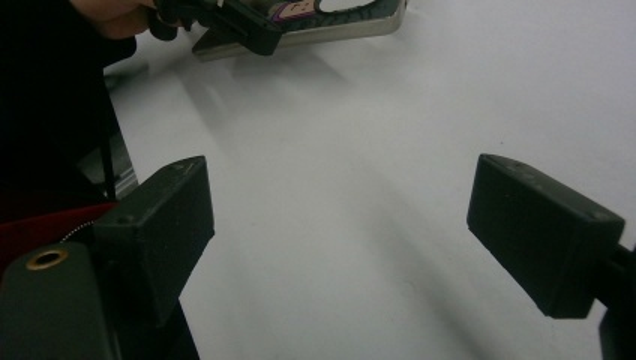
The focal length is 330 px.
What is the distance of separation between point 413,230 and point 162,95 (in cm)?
26.5

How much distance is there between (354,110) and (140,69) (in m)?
0.27

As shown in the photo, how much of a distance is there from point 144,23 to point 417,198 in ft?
0.94

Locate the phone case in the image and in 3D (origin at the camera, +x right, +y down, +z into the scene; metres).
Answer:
(345,23), at (0.017, -0.095, 0.198)

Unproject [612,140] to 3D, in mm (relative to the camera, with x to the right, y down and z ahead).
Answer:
(137, -18, 151)

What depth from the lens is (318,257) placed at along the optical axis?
0.17 meters

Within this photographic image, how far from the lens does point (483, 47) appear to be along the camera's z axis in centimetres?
20.7

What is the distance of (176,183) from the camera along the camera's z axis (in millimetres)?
80

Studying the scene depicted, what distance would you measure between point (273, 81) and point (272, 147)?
69 millimetres

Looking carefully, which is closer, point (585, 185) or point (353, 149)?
point (585, 185)

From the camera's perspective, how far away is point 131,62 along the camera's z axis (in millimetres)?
372

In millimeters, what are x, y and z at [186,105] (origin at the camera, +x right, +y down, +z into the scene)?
(-114, -64, 283)

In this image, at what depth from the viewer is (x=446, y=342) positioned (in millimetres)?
130

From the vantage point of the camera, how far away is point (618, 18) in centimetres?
18.5

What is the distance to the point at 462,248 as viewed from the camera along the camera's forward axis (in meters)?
0.15

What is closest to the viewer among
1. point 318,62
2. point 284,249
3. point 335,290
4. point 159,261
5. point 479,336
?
point 159,261

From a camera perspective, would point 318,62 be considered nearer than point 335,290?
No

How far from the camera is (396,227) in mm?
163
